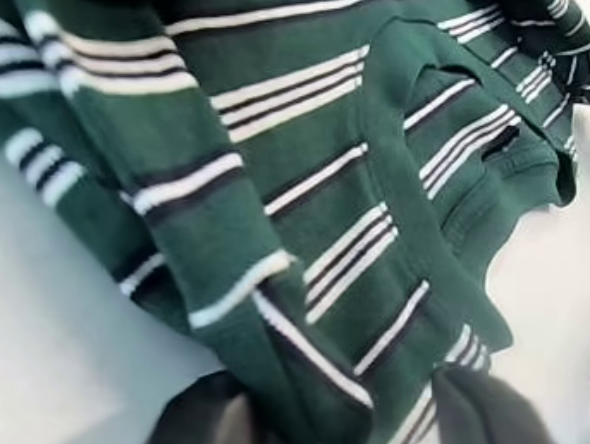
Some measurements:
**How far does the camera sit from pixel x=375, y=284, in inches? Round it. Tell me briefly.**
The estimated depth of pixel x=375, y=284 from the camera is 5 inches.

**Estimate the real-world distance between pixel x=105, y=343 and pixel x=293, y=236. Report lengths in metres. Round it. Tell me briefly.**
The distance from pixel x=105, y=343 to pixel x=293, y=236 is 0.04 metres.

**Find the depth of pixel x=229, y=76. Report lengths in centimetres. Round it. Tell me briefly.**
Pixel x=229, y=76 has a depth from the camera of 12 centimetres.

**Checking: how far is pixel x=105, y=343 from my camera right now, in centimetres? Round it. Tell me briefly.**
From the viewpoint of this photo, pixel x=105, y=343 is 8 centimetres away.

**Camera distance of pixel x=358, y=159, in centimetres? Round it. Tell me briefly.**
The distance from the camera to pixel x=358, y=159 is 14 centimetres.

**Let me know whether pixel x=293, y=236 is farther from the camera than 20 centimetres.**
no

